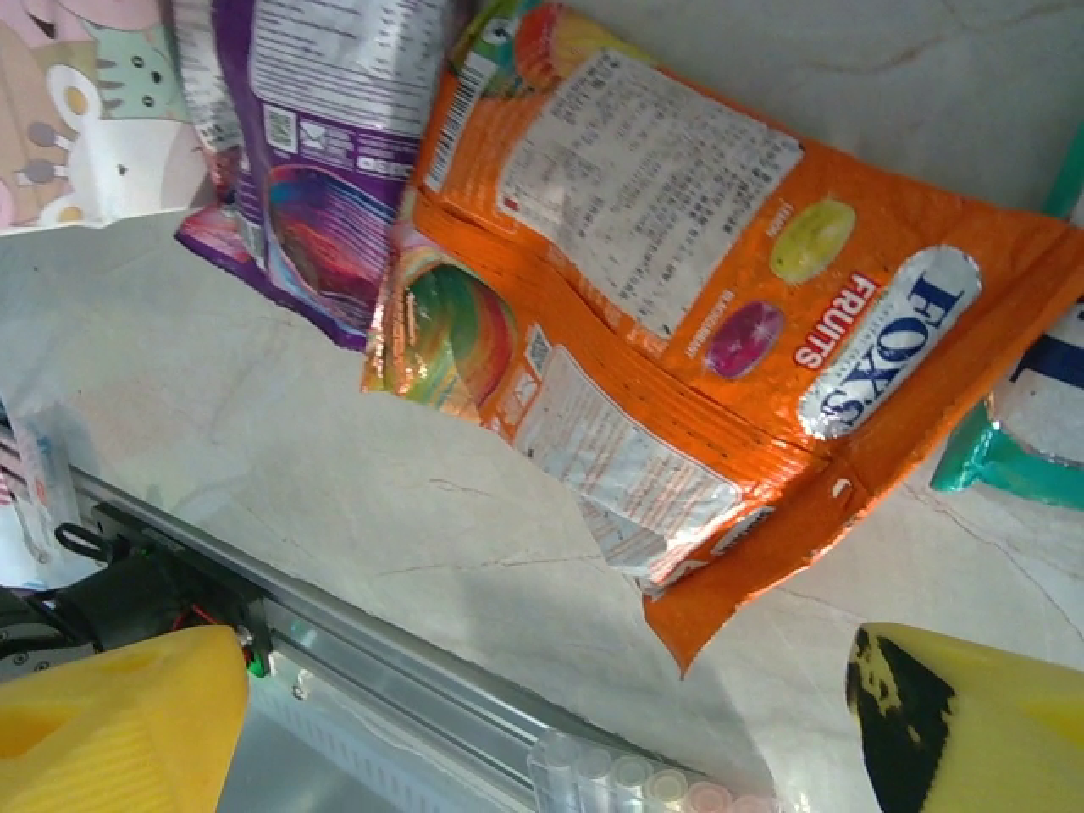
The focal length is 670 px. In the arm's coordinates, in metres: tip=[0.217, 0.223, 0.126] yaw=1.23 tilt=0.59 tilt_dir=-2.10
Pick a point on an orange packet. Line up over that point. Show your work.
Orange packet: at (678, 339)
Where the gripper would land: (722, 468)
Gap right in the image ≈ -0.011 m
Gap up in the image ≈ 0.029 m
Image right, in the arm's axes = (cos(yaw), sin(yaw)) = (cos(1.23), sin(1.23)) = (0.334, 0.942)
Image up, in the arm's axes = (-sin(yaw), cos(yaw)) = (-0.942, 0.334)
Move = gap right · image right + gap up · image up = -0.011 · (0.334, 0.942) + 0.029 · (-0.942, 0.334) = (-0.031, -0.001) m
Target = tip + move = (0.217, 0.223) + (-0.031, -0.001) = (0.186, 0.222) m
Distance to move = √((-0.031)² + (-0.001)²) = 0.031 m
Lined up to begin with (within 0.02 m)? 0.031 ≥ 0.02, so no
